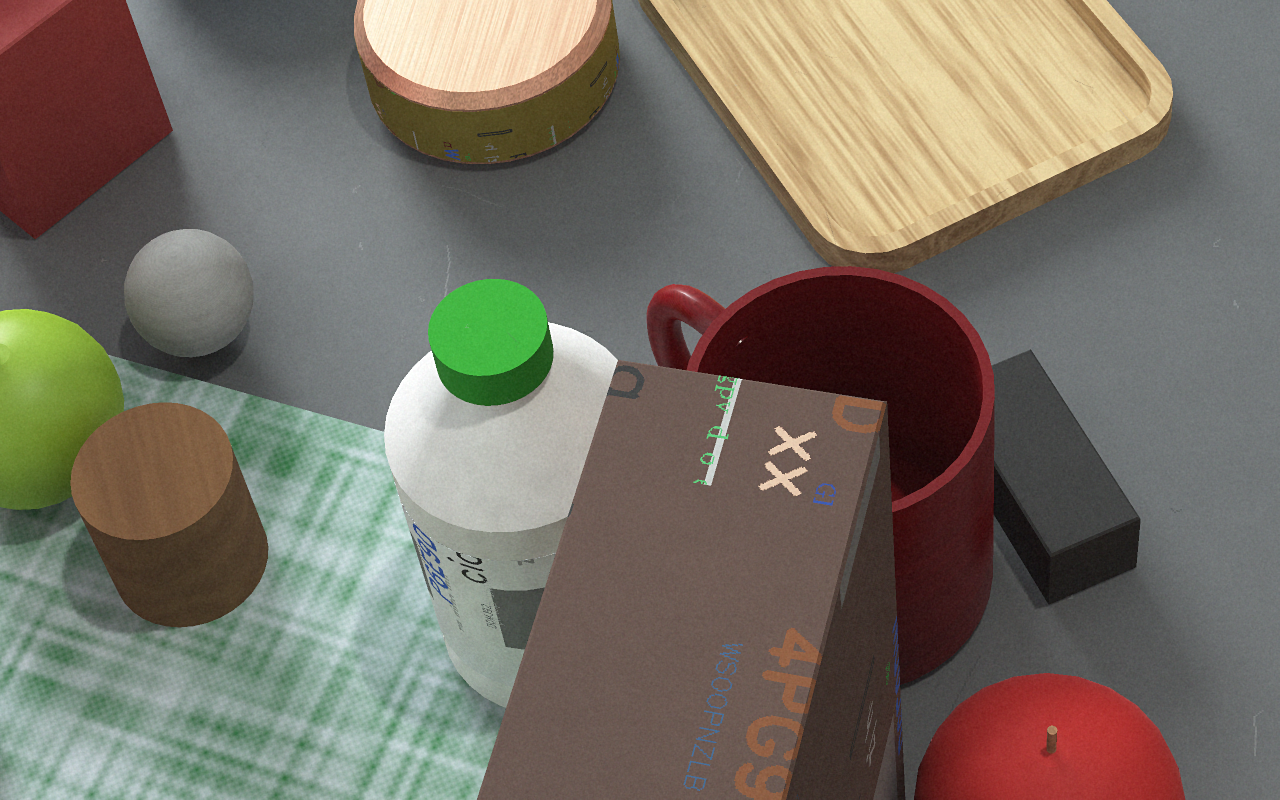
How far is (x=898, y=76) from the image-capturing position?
0.911 metres

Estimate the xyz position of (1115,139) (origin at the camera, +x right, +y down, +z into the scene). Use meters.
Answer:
(0.150, -0.082, 0.875)

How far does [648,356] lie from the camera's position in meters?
0.860

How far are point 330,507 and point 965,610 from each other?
0.196 meters

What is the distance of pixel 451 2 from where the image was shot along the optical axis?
0.906m

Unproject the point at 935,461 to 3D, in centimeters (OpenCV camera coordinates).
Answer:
(8.6, 1.8, 80.9)

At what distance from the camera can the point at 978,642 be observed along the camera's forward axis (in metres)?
0.791

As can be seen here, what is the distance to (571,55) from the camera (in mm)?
888

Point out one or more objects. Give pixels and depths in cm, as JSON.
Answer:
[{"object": "bottle", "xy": [493, 465], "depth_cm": 70.2}, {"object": "ball", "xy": [188, 292], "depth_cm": 84.3}]

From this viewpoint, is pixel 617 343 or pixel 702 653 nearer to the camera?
pixel 702 653

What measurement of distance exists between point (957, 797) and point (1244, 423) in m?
0.182

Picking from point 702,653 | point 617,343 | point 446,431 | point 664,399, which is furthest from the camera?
point 617,343

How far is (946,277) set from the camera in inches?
34.09

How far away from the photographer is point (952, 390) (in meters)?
0.770

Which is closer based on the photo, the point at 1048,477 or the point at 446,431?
the point at 446,431

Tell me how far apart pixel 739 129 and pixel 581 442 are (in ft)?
0.716

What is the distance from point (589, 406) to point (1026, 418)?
0.153 metres

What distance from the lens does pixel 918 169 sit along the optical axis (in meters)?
0.888
